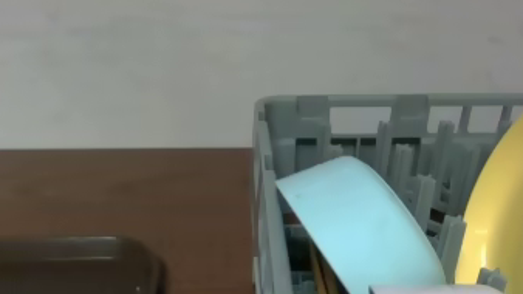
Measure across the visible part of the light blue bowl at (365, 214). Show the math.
True size ≈ 4.9 cm
Opposite edges: (324, 256), (402, 203)
Size in the image = √((402 - 324)² + (256 - 203)²) = 94 px
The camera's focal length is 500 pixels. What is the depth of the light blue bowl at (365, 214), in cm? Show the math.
Depth = focal length · true size / size in the image = 500 · 4.9 / 94 = 26.1 cm
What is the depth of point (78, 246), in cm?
41.9
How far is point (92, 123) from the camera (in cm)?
60.2
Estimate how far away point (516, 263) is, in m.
0.298
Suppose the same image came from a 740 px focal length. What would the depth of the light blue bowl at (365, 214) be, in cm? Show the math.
Depth = focal length · true size / size in the image = 740 · 4.9 / 94 = 38.6 cm
